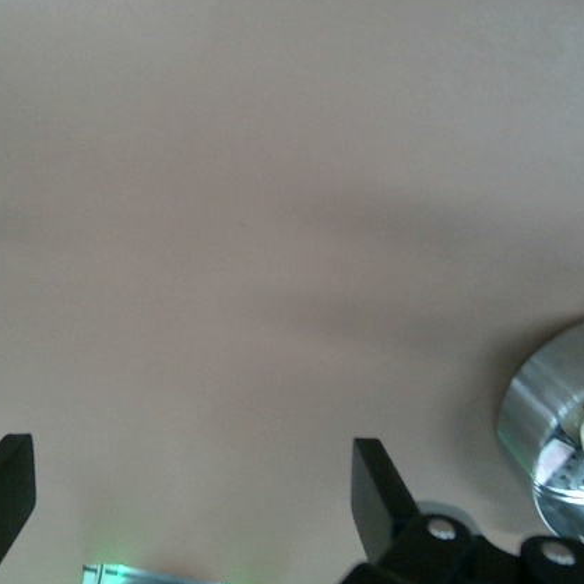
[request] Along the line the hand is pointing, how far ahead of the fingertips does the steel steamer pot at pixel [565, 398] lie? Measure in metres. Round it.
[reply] The steel steamer pot at pixel [565, 398]: 0.29 metres.
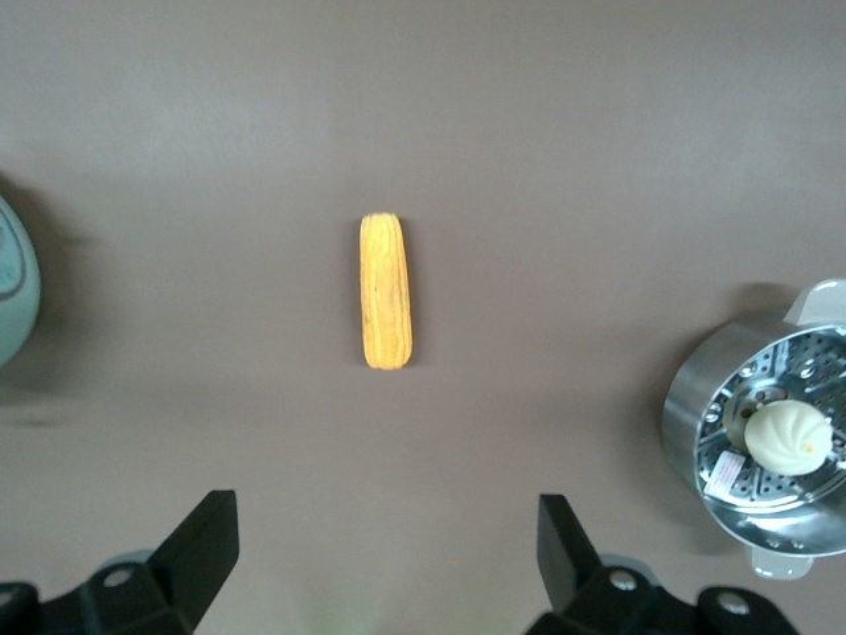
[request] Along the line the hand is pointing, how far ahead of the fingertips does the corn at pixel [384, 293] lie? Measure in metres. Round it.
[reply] The corn at pixel [384, 293]: 0.34 metres.
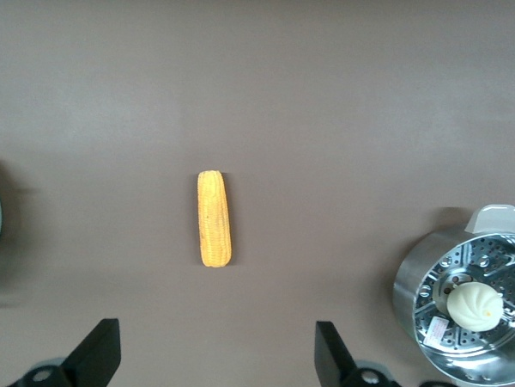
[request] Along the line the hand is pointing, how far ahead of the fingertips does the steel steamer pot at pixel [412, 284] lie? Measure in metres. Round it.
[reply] The steel steamer pot at pixel [412, 284]: 0.33 metres.
